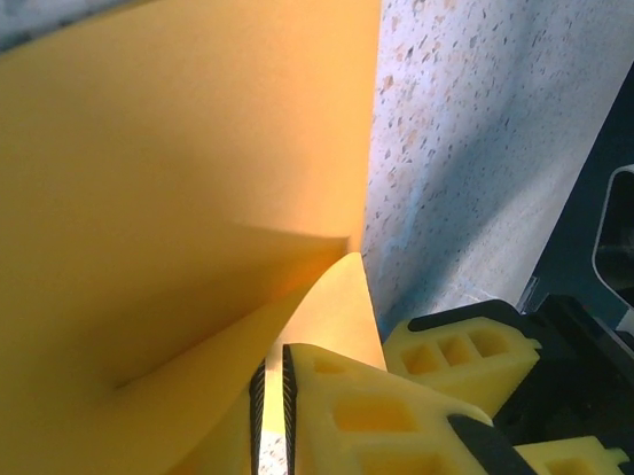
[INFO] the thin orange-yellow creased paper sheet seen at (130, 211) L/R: Left.
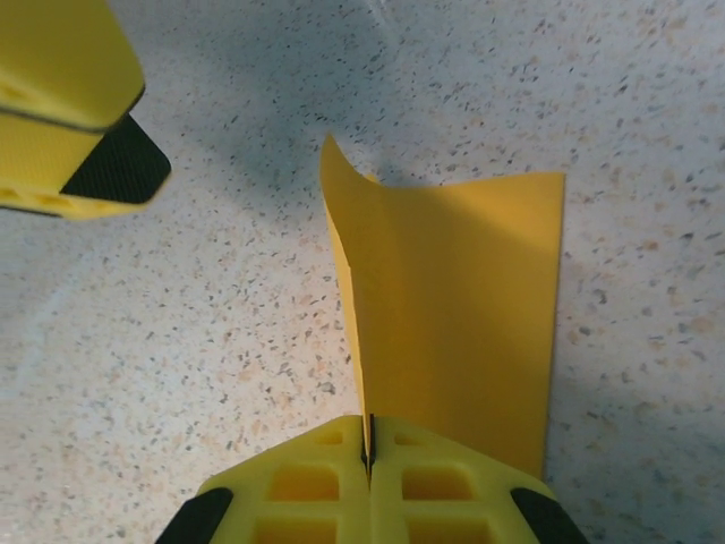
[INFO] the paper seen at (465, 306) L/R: Right.
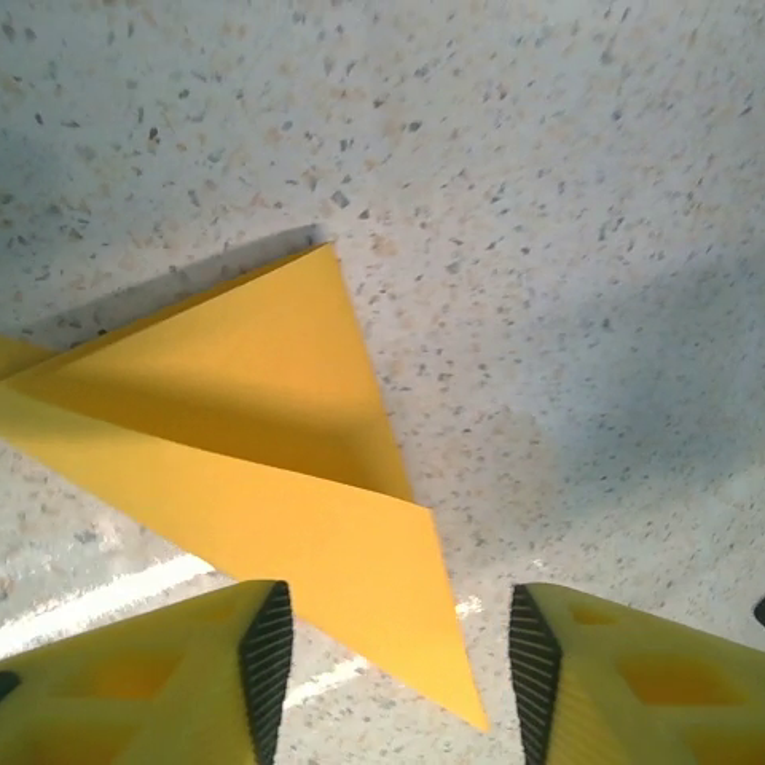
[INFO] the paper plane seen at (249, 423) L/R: Left.
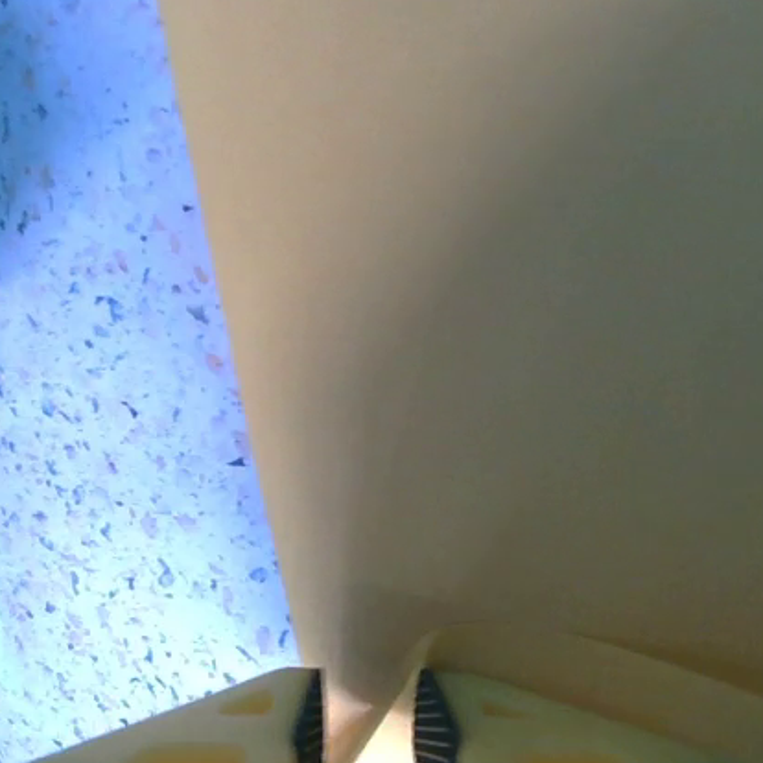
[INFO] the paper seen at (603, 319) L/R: Right.
